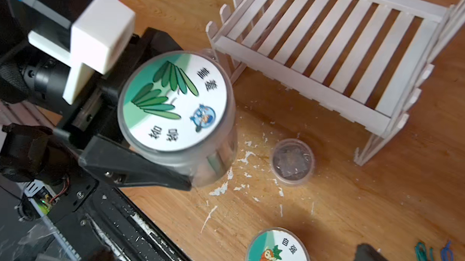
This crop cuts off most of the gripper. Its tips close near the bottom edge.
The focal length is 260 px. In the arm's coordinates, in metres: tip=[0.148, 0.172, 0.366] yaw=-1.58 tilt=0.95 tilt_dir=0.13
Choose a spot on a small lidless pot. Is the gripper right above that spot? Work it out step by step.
Small lidless pot: pixel (292, 161)
Where the gripper would land: (272, 256)
Gap right in the picture ≈ 0.039 m
Gap up in the picture ≈ 0.122 m
Picture right, in the arm's axes = (cos(yaw), sin(yaw)) = (cos(-1.58), sin(-1.58)) = (-0.009, -1.000)
Picture up, in the arm's axes = (-sin(yaw), cos(yaw)) = (1.000, -0.009)
Move = gap right × picture right + gap up × picture up = 0.039 × (-0.009, -1.000) + 0.122 × (1.000, -0.009) = (0.122, -0.040) m
Goal = tip + move = (0.148, 0.172) + (0.122, -0.040) = (0.270, 0.132) m
Distance to move = √(0.122² + (-0.040)²) = 0.128 m
Lined up (within 0.02 m)? 0.128 ≥ 0.02, so no
